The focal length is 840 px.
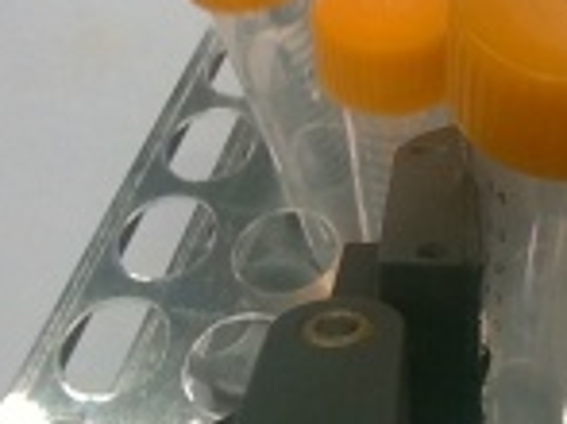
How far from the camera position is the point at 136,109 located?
301mm

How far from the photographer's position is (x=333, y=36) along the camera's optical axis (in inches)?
4.33

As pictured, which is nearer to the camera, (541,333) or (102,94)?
(541,333)

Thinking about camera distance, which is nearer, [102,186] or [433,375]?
[433,375]

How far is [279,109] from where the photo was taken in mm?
152

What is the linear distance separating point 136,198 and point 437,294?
109mm

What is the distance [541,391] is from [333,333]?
0.035 metres

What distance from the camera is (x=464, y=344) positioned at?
3.04 inches

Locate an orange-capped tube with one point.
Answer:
[553,159]

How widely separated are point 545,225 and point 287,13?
68mm

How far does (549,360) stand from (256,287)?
73 millimetres

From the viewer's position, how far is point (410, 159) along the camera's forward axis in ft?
0.323

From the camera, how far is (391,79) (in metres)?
0.108

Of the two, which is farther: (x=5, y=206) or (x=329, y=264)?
(x=5, y=206)

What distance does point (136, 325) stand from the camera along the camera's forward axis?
15.8 cm

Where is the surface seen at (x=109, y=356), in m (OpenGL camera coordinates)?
(-0.029, -0.025, -0.156)

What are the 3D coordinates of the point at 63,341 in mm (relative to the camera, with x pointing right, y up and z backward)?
(-37, -23, -159)

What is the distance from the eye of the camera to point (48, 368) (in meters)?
0.156
